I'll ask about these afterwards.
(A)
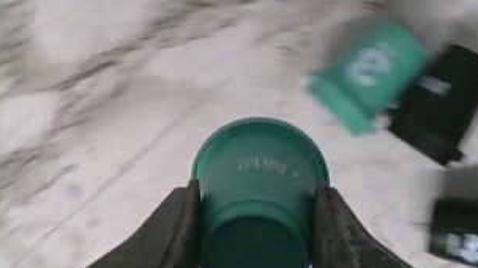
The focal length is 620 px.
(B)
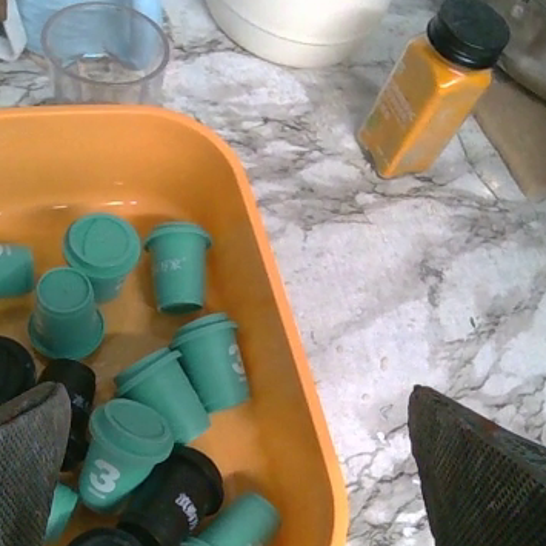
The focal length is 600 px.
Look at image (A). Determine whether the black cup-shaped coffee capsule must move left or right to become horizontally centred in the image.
Left.

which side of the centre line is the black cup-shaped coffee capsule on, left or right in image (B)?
Left.

